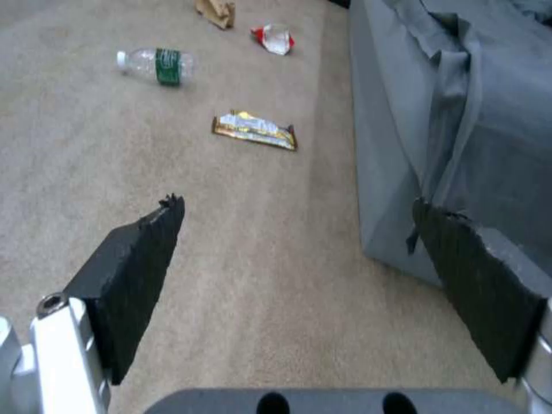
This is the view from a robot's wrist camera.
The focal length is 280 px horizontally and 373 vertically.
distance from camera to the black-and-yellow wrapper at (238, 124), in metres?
~0.687 m.
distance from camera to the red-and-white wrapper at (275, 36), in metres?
~1.002 m.
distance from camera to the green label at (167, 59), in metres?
~0.680 m.
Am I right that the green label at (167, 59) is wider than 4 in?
Nope.
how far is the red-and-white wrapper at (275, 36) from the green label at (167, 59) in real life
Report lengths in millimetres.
~456 mm.
